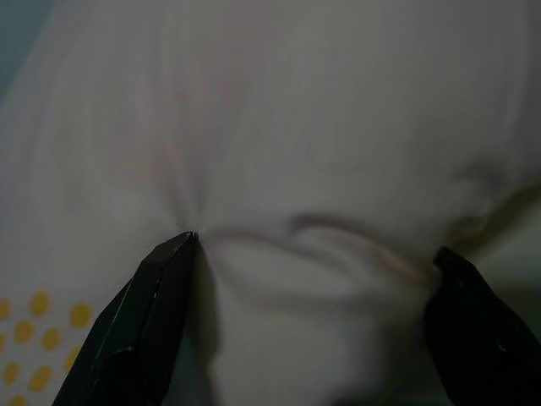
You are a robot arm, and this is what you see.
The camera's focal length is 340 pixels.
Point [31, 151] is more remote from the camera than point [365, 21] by 0.054 metres.
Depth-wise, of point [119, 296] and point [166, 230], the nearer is point [119, 296].
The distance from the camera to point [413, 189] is 0.077 metres.
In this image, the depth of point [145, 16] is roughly 0.129 metres.
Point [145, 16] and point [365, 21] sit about 0.090 metres from each other.
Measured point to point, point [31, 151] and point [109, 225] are 0.053 metres apart.
